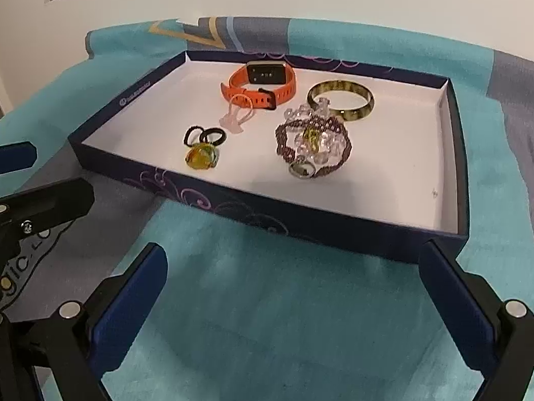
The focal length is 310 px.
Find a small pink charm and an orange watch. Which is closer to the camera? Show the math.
Small pink charm: at (228, 122), depth ≈ 25.8 cm
Orange watch: at (257, 71), depth ≈ 31.1 cm
Compare the depths: 25.8 < 31.1
Answer: small pink charm
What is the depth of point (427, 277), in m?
0.100
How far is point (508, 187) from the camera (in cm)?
19.1
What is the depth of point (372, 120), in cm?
26.1
